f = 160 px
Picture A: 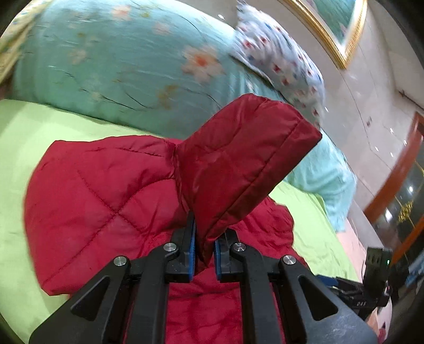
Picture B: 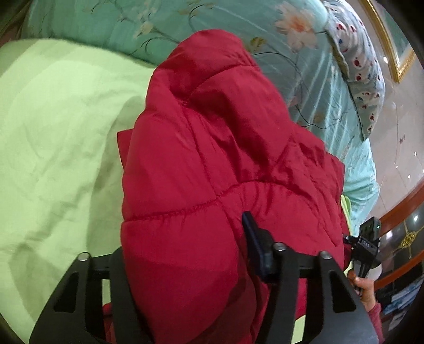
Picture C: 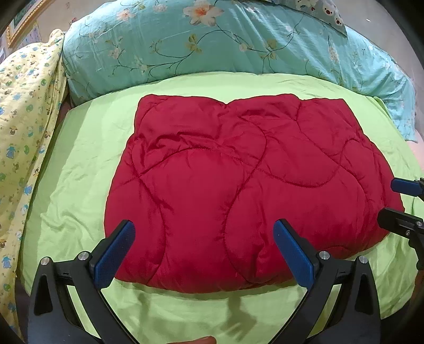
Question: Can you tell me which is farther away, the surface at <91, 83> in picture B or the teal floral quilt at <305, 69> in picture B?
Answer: teal floral quilt at <305, 69> in picture B

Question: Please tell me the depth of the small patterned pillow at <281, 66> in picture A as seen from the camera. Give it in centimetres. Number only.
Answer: 37.1

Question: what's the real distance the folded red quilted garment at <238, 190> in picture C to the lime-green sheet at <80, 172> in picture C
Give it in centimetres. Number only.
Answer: 37.9

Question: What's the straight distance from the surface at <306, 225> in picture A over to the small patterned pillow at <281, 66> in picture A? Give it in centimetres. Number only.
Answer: 54.7

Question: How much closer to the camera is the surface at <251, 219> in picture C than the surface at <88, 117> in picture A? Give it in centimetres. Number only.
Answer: 15.7

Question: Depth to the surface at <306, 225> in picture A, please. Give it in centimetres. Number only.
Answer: 49.7

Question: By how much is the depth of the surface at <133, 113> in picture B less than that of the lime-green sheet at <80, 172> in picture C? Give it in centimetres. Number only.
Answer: 14.4

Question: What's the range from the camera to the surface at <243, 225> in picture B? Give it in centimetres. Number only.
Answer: 9.8

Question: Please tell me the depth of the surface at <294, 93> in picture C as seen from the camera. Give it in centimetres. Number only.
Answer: 41.4

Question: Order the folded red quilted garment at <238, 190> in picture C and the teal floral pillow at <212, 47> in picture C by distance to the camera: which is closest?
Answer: folded red quilted garment

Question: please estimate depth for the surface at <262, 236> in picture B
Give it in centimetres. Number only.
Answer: 8.4

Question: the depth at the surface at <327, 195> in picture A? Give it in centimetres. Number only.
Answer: 75.9

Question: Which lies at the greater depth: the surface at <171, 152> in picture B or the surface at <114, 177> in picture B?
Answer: surface at <114, 177> in picture B

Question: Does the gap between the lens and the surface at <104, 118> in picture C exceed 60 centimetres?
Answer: no

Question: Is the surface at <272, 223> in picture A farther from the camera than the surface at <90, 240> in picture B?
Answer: yes

